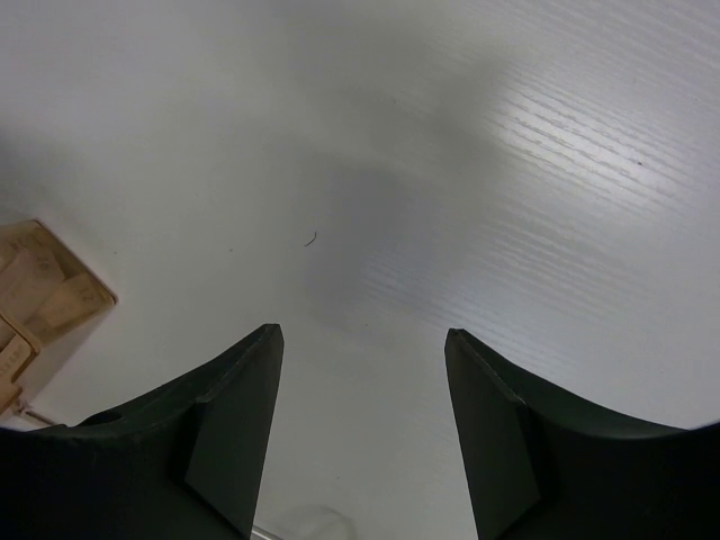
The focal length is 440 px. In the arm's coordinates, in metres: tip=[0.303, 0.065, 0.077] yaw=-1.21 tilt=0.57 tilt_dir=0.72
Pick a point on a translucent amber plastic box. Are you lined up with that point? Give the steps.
Translucent amber plastic box: at (51, 293)
Going straight down, the gripper lands at: (399, 260)
Offset right in the image: about -0.209 m
Offset up in the image: about -0.026 m
Image right, in the arm's axes = (cos(yaw), sin(yaw)) = (cos(-1.21), sin(-1.21)) = (0.353, -0.936)
Image up, in the arm's axes = (-sin(yaw), cos(yaw)) = (0.936, 0.353)
Move = offset right * image right + offset up * image up = -0.209 * (0.353, -0.936) + (-0.026) * (0.936, 0.353) = (-0.098, 0.186) m
Goal = tip + move = (0.303, 0.065) + (-0.098, 0.186) = (0.205, 0.251) m
Distance to move = sqrt((-0.098)^2 + 0.186^2) = 0.210 m
Lined up (within 0.02 m)? 0.210 >= 0.02, so no
